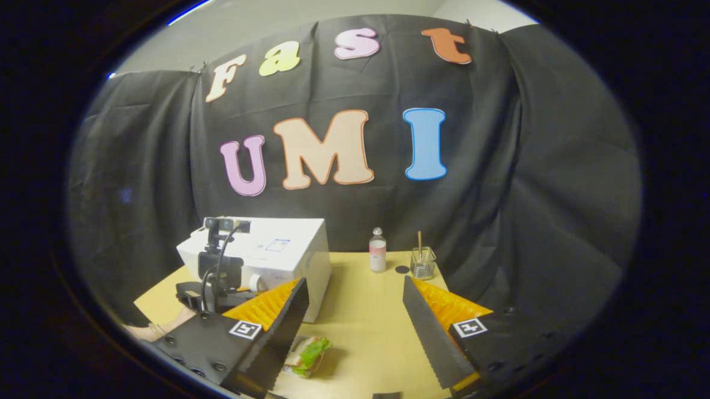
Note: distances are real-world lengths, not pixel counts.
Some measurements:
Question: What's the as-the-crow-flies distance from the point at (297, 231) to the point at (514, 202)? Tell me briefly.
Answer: Around 84.6 centimeters.

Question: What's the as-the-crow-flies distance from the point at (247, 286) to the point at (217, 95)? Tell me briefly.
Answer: Around 107.3 centimeters.

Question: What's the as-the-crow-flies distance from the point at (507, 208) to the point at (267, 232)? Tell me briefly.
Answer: Around 94.2 centimeters.

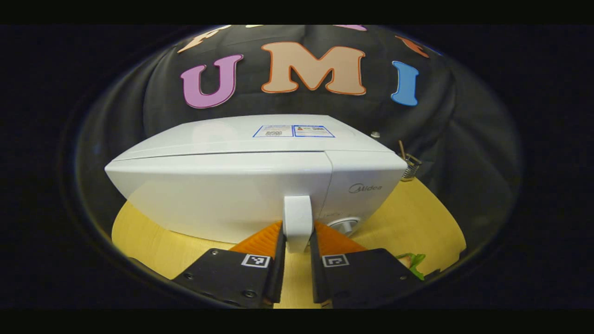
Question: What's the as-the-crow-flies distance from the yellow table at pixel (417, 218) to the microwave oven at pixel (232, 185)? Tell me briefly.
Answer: Around 45.0 centimeters.

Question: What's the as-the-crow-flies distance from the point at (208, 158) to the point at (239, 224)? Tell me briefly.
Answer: Around 9.8 centimeters.

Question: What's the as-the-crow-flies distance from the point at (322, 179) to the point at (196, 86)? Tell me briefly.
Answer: Around 61.5 centimeters.

